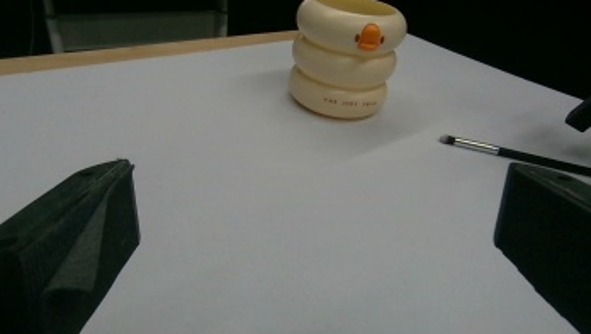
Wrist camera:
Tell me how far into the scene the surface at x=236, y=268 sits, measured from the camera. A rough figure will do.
203 millimeters

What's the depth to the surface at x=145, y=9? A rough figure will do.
1554 millimeters

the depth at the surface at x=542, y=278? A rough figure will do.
82 millimeters

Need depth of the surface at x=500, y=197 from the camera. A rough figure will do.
298 millimeters

